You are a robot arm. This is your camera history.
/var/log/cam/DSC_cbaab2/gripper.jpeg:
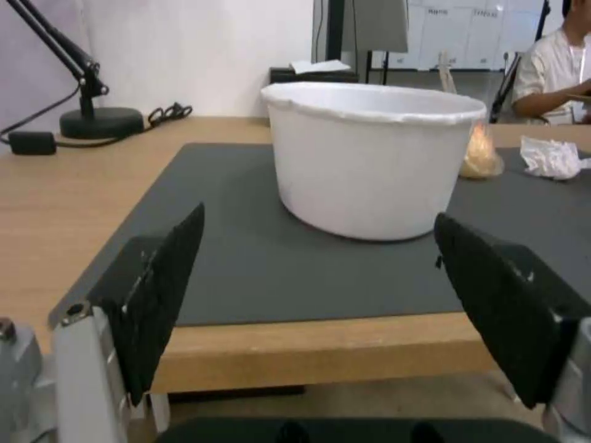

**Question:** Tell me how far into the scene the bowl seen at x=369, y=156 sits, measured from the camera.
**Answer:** It's roughly 245 millimeters from the lens.

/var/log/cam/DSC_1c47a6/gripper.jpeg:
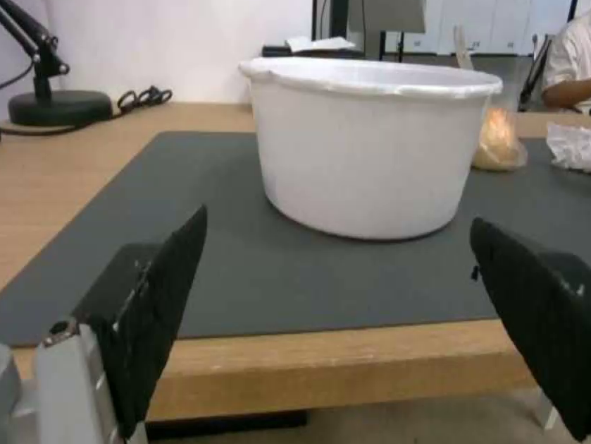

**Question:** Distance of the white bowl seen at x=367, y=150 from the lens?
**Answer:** Roughly 237 millimeters from the viewpoint.

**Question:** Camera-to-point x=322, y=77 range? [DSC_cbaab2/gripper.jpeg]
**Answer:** Around 652 millimeters.

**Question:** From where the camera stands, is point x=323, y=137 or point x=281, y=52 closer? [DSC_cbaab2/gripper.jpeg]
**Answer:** Going with point x=323, y=137.

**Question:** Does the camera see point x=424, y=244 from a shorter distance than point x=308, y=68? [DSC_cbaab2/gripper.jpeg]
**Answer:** yes

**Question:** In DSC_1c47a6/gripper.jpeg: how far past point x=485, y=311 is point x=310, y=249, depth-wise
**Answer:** It's 59 millimeters deeper.

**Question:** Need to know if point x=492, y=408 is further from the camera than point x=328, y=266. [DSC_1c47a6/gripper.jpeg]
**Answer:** yes

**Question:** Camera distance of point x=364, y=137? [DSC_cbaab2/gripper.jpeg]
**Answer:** I'd estimate 238 millimeters.

